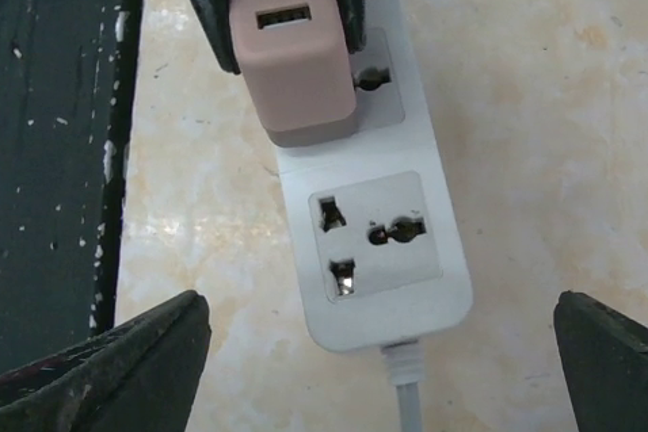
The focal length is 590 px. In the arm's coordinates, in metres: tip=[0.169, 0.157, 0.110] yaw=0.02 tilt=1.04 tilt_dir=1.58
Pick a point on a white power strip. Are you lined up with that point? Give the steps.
White power strip: pixel (381, 267)
Going straight down, the gripper lands at: (384, 312)
Gap right in the picture: about -0.001 m
Gap up in the picture: about 0.012 m
Picture right, in the arm's axes = (cos(yaw), sin(yaw)) = (cos(0.02), sin(0.02)) = (1.000, 0.020)
Picture up, in the arm's axes = (-sin(yaw), cos(yaw)) = (-0.020, 1.000)
Move = gap right * picture right + gap up * picture up = -0.001 * (1.000, 0.020) + 0.012 * (-0.020, 1.000) = (-0.001, 0.012) m
New position = tip + move = (0.169, 0.157) + (-0.001, 0.012) = (0.168, 0.169) m
Distance to move = sqrt((-0.001)^2 + 0.012^2) = 0.012 m
Lined up (within 0.02 m)? 0.012 < 0.02, so yes
